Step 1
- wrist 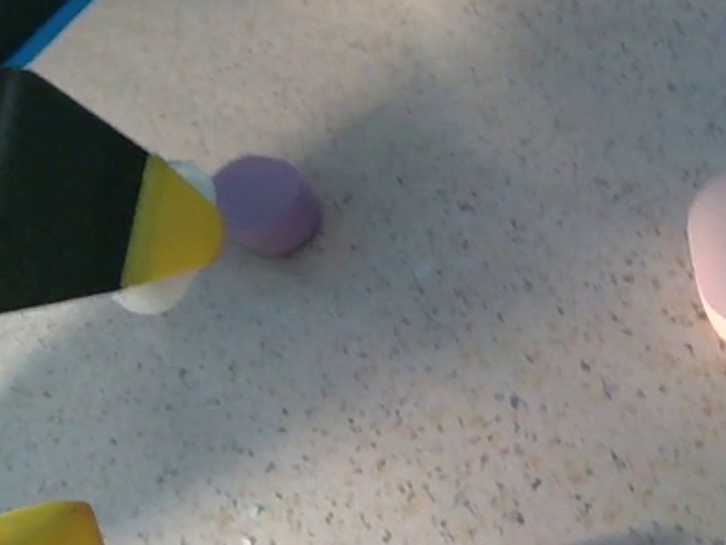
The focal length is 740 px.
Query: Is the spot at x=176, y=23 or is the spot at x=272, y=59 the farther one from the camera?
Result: the spot at x=176, y=23
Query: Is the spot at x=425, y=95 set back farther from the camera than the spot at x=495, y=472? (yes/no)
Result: yes
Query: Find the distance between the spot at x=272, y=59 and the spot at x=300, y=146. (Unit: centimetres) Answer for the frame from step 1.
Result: 8.8 cm
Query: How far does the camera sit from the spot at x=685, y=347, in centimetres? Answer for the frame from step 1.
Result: 22.4 cm
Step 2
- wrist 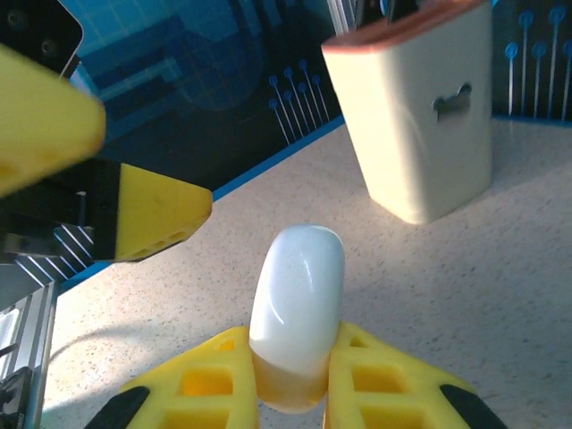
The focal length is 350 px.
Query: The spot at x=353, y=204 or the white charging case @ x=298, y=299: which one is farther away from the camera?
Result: the spot at x=353, y=204
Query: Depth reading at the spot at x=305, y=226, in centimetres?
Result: 8.8 cm
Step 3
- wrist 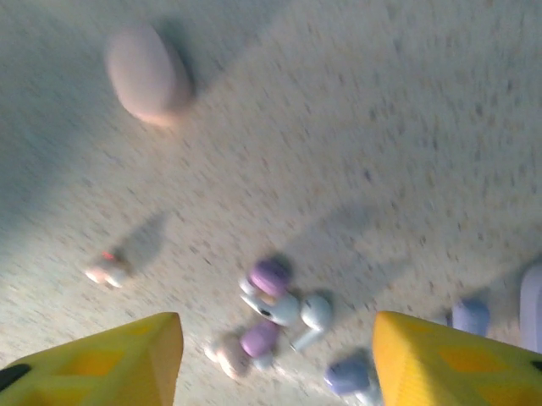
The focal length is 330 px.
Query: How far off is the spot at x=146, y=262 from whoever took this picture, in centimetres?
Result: 21.4 cm
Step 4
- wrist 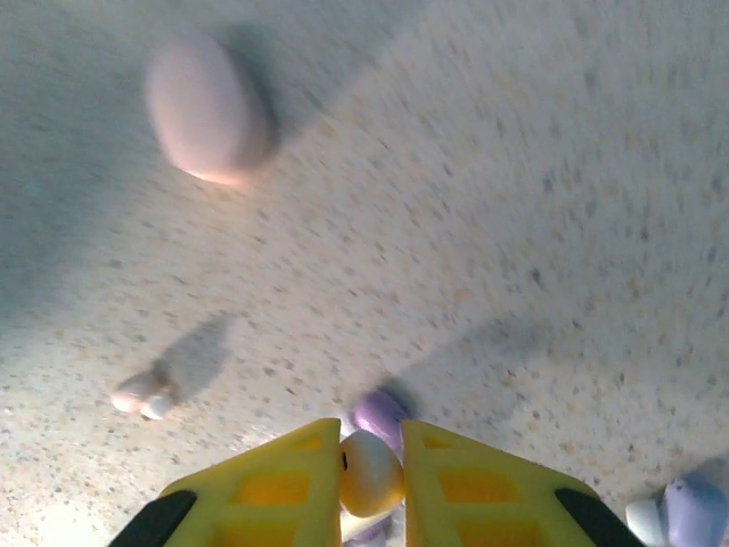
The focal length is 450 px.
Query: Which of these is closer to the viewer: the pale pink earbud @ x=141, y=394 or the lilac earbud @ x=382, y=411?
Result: the lilac earbud
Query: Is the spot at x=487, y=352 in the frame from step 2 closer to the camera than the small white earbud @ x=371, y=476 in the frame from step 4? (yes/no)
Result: no
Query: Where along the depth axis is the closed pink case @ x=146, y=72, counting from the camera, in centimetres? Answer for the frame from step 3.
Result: 18.7 cm
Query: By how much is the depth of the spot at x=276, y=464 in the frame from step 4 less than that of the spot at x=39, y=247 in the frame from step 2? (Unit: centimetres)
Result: 8.7 cm
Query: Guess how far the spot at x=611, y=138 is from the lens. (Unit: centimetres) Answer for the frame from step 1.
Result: 28.4 cm
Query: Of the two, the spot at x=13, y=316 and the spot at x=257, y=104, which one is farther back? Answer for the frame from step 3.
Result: the spot at x=13, y=316
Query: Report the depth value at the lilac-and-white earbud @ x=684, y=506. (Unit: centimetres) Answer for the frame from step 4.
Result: 12.7 cm
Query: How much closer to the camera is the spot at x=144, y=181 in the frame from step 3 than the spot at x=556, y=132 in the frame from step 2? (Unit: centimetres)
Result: 22.9 cm
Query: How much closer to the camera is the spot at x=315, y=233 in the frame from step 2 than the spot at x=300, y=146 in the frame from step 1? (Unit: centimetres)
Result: 29.5 cm
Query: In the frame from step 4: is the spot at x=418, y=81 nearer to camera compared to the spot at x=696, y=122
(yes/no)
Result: no
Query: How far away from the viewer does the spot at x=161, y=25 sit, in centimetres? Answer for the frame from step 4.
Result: 20.9 cm
